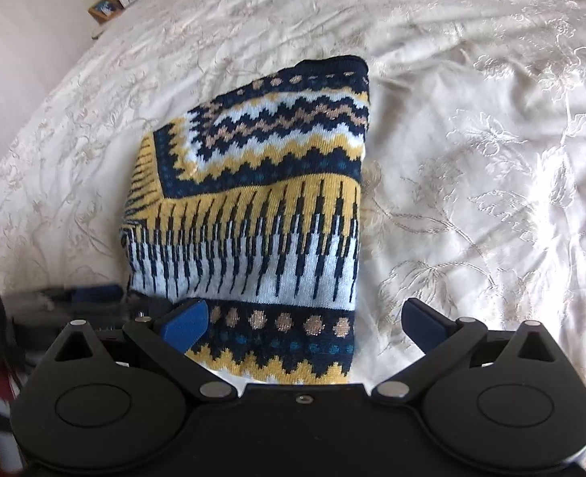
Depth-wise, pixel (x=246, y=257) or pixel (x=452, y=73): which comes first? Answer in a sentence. Of pixel (x=246, y=257) and pixel (x=452, y=73), the one in front from the camera's view is pixel (x=246, y=257).
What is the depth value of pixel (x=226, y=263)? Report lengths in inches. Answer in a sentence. Pixel (x=226, y=263) lies at roughly 8.0 inches from the camera.
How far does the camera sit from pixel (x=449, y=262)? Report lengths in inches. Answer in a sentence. In this image, the depth of pixel (x=449, y=262) is roughly 7.0 inches.
